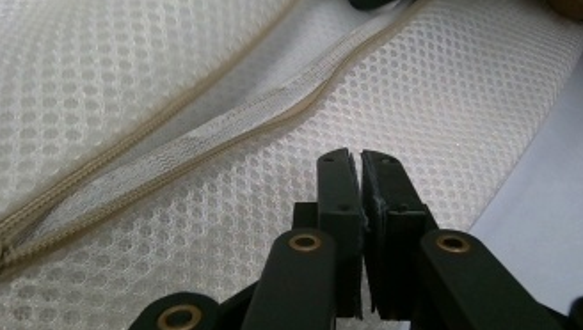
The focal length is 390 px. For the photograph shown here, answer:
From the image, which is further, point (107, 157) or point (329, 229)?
point (107, 157)

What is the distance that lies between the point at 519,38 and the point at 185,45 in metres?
0.148

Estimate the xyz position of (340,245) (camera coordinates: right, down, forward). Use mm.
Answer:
(10, 16, 76)

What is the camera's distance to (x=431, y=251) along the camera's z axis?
6.6 cm

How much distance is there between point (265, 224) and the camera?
100mm

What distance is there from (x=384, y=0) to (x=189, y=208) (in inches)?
5.05

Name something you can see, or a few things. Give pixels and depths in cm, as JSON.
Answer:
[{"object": "zipper", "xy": [160, 165], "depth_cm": 9.6}]

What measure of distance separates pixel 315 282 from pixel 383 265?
0.81 inches

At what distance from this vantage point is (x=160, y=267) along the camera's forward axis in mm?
88

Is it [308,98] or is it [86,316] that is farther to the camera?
[308,98]

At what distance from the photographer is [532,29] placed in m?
0.178

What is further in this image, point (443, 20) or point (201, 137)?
point (443, 20)

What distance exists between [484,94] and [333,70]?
0.066 metres

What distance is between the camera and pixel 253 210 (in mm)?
100

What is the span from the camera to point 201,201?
9.6 centimetres

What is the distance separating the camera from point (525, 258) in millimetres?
132

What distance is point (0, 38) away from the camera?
12.8cm

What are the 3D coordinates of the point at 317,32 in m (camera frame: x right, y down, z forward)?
(0.011, -0.056, 0.164)
